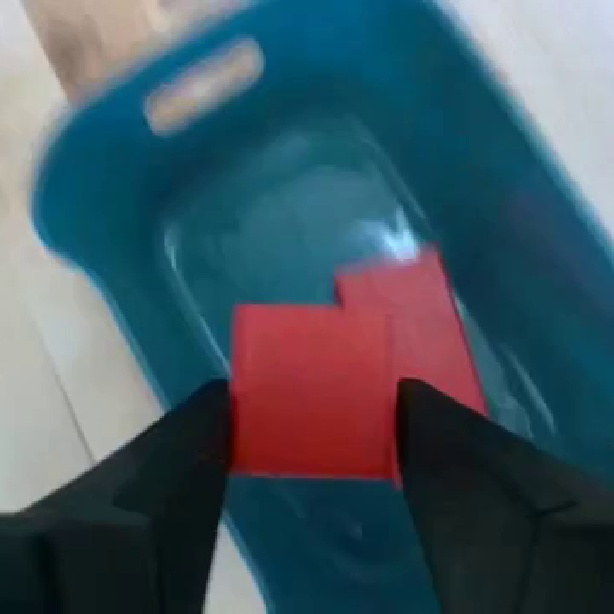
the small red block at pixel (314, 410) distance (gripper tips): 0.5 inches
